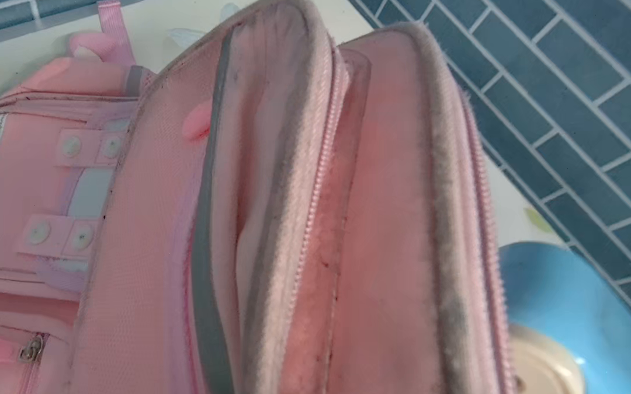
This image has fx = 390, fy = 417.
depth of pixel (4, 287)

That's 22.6 cm.

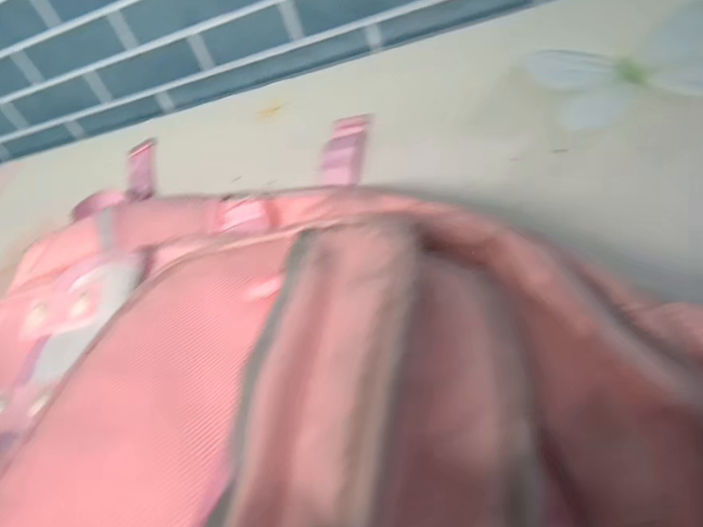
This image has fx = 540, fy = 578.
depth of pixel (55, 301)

That's 30.7 cm.

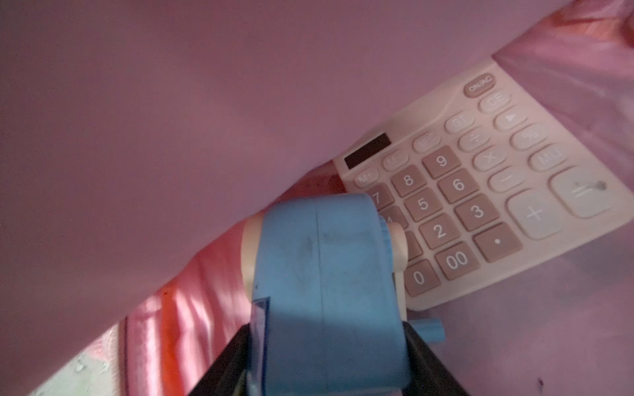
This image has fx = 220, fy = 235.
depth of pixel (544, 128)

That's 12.5 cm.

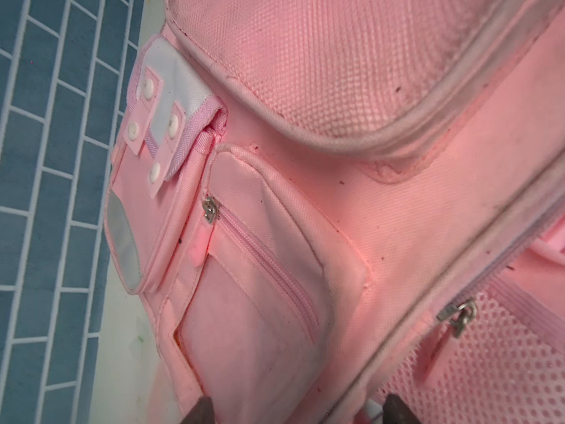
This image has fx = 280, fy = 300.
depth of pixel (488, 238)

That's 8.5 cm.

